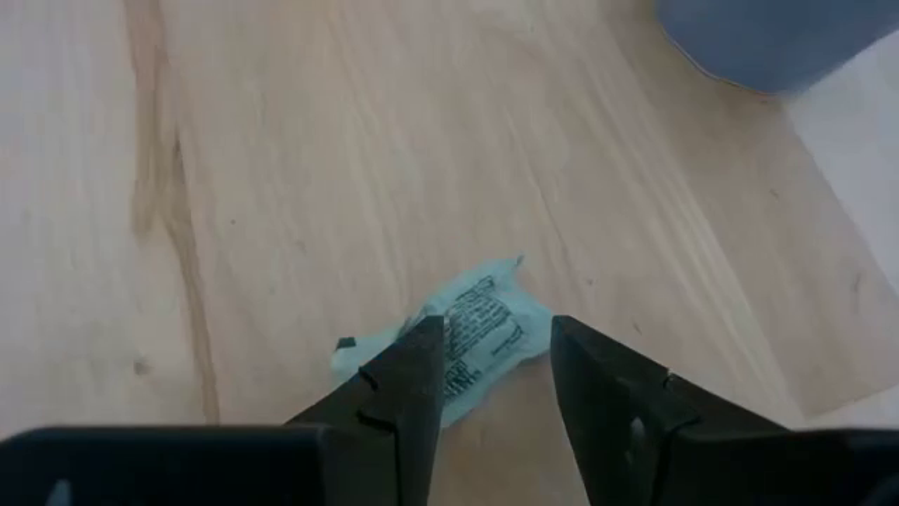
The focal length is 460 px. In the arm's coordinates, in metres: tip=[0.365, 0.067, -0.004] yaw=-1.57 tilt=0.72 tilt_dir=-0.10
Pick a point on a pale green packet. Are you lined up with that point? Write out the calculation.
Pale green packet: at (478, 326)
Where the gripper would land if it went straight down: (495, 334)
Offset right in the picture ≈ -0.004 m
Offset up in the picture ≈ 0.001 m
Picture right, in the arm's axes = (cos(yaw), sin(yaw)) = (cos(-1.57), sin(-1.57)) = (0.001, -1.000)
Picture up, in the arm's axes = (-sin(yaw), cos(yaw)) = (1.000, 0.001)
Move = offset right * picture right + offset up * picture up = -0.004 * (0.001, -1.000) + 0.001 * (1.000, 0.001) = (0.001, 0.004) m
Target = tip + move = (0.365, 0.067) + (0.001, 0.004) = (0.366, 0.071) m
Length of the move = sqrt(0.001^2 + 0.004^2) = 0.004 m
Lined up (within 0.02 m)? 0.004 < 0.02, so yes
